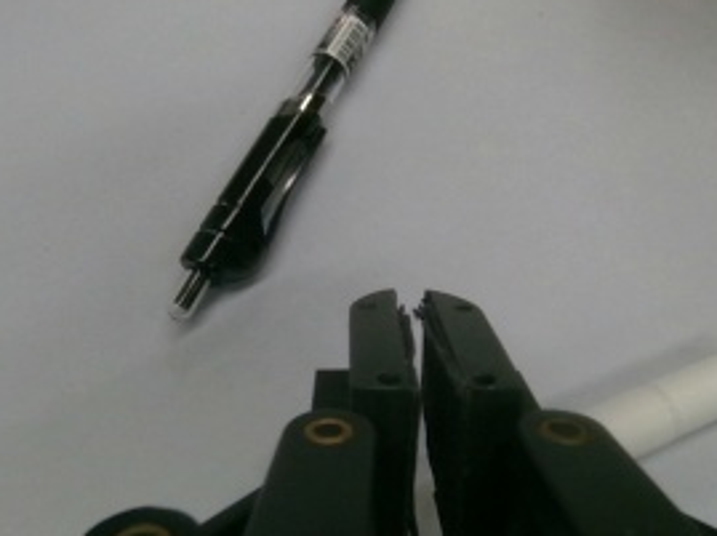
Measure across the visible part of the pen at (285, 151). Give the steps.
True span ≈ 1.3 cm
Endpoints: (259, 135), (307, 164)
Span in the image = √((307 − 259)² + (164 − 135)²) = 56 px
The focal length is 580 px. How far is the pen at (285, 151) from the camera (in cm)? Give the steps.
Distance from the camera = focal length × true span / span in the image = 580 × 1.3 / 56 = 13.5 cm
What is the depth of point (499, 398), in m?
0.074
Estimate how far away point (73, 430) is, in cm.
12.2
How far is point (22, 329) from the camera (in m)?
0.130
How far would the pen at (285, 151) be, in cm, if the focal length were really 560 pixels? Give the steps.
Distance from the camera = focal length × true span / span in the image = 560 × 1.3 / 56 = 13.0 cm
